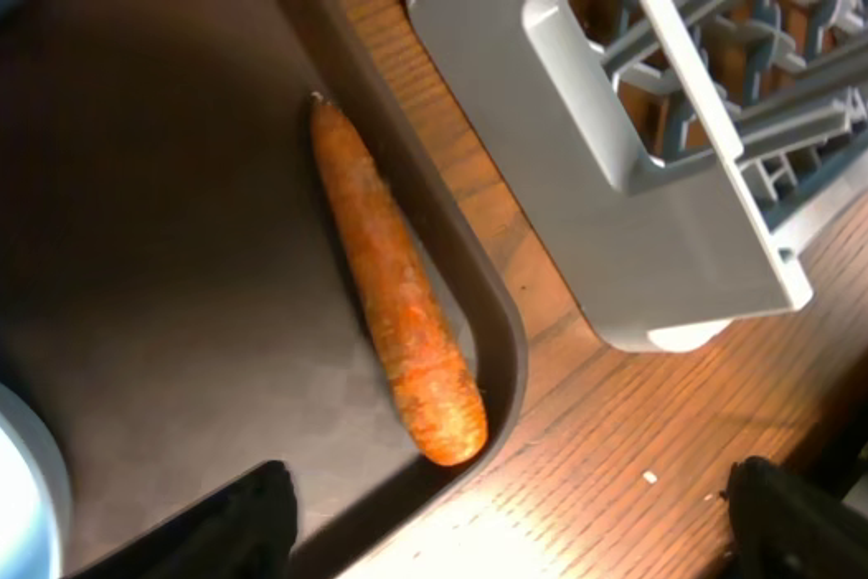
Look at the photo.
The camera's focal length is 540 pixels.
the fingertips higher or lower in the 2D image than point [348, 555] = higher
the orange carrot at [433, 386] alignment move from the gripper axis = 2.4 centimeters to the left / 2.9 centimeters down
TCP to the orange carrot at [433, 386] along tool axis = 7.1 centimeters
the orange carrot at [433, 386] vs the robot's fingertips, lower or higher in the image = higher
